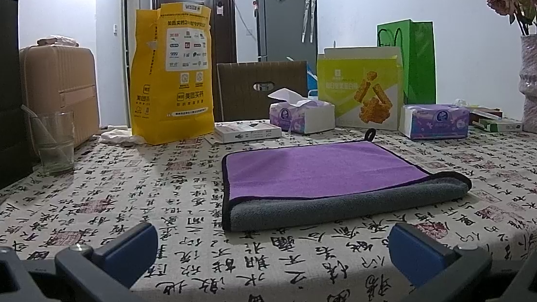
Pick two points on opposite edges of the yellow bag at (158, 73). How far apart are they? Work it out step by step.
Actual size ≈ 18.7 cm
Endpoints: (130, 74), (211, 72)
Size in the image = √((211 - 130)² + (74 - 72)²) = 81 px
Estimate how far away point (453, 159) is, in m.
0.562
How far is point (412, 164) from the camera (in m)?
0.537
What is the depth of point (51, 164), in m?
0.554
